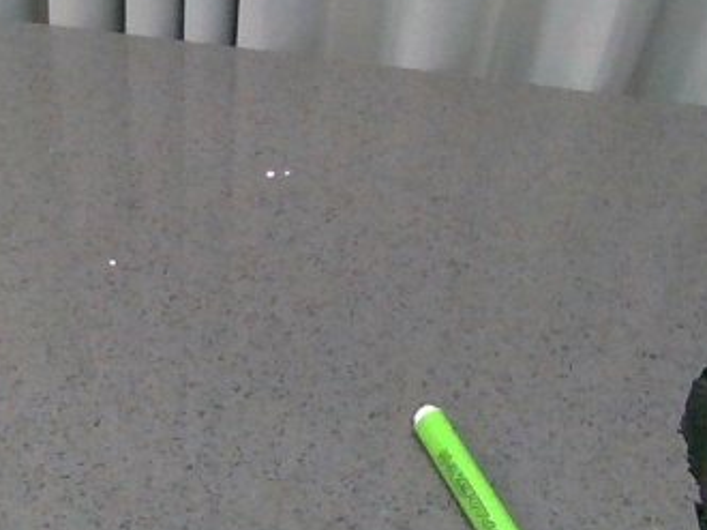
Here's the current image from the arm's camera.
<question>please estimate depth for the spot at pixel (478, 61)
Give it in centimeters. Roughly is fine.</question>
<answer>73 centimeters.</answer>
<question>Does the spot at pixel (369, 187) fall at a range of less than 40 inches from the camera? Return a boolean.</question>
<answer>True</answer>
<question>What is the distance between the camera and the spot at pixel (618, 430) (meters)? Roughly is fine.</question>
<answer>0.42 meters.</answer>
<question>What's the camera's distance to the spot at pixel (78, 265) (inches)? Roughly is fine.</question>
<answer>18 inches.</answer>
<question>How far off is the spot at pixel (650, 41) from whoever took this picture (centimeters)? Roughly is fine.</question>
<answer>72 centimeters.</answer>
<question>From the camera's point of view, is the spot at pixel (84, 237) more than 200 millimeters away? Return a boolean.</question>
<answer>True</answer>
